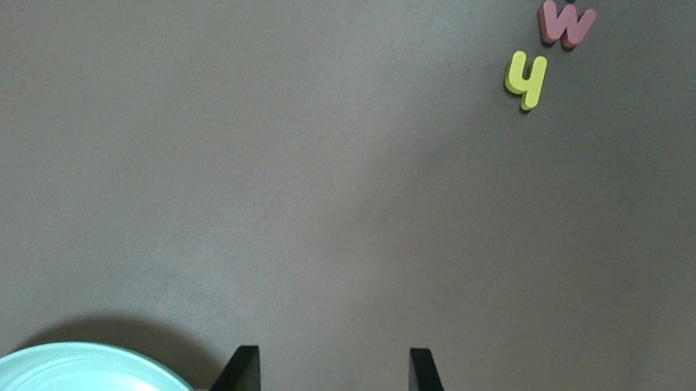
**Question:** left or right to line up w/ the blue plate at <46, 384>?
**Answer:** left

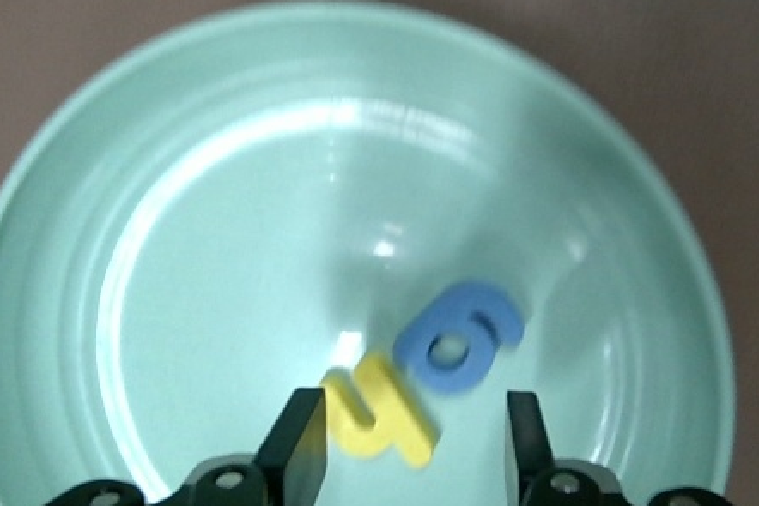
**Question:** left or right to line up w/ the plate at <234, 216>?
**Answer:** left

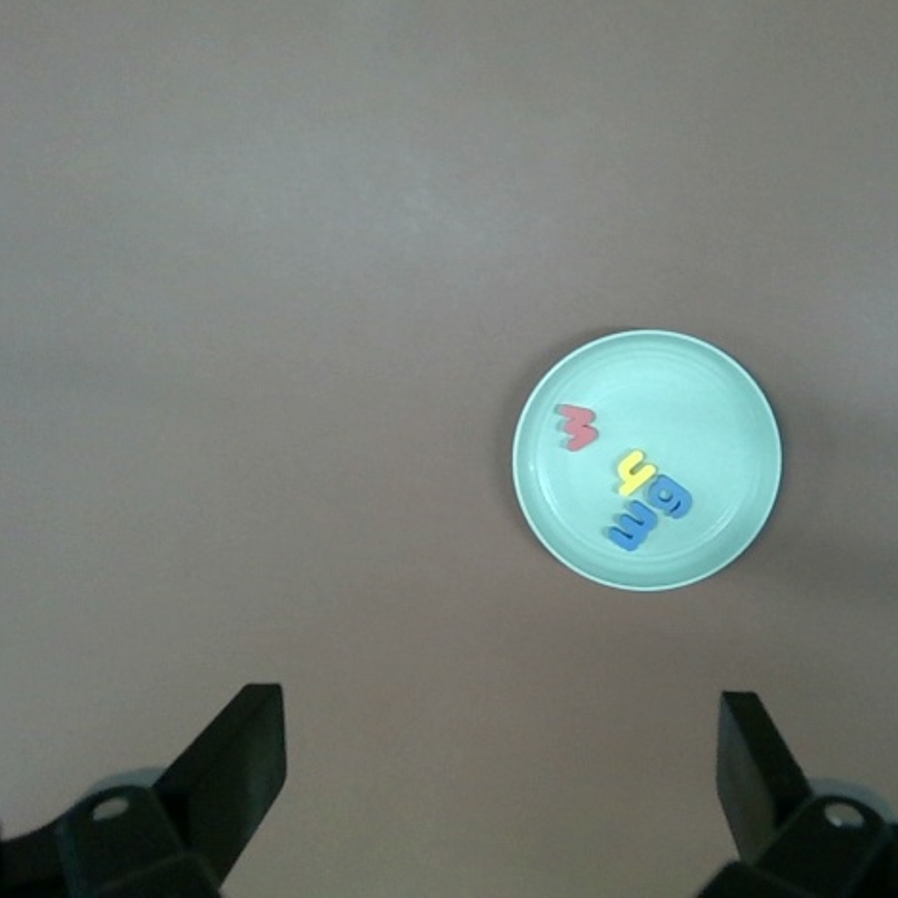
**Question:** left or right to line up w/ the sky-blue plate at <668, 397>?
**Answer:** right

